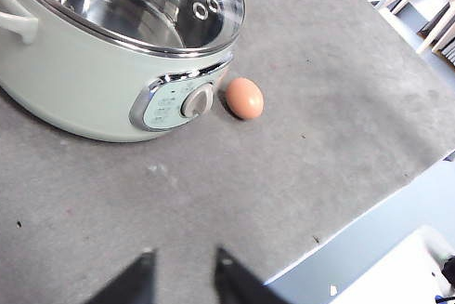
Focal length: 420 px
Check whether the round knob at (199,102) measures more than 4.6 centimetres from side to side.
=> No
